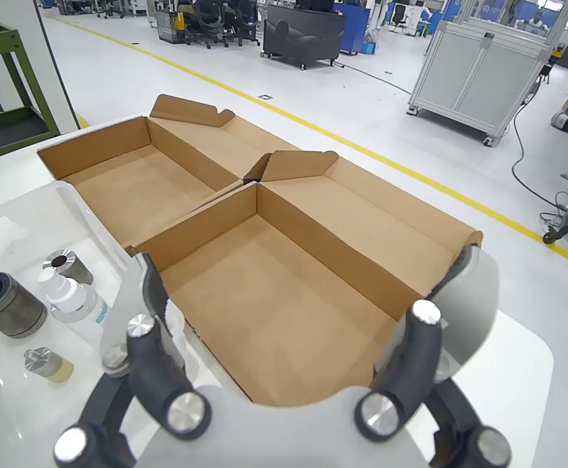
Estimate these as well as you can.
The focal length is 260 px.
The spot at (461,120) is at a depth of 2.5 m.
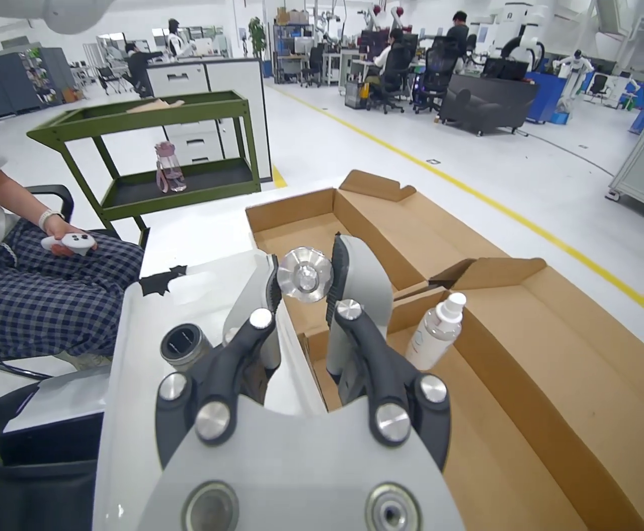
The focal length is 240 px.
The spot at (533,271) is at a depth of 0.4 m.
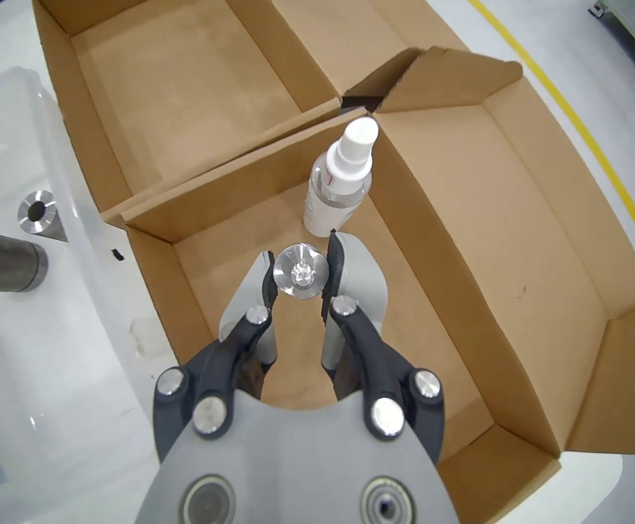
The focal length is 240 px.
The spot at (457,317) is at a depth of 0.2 m.
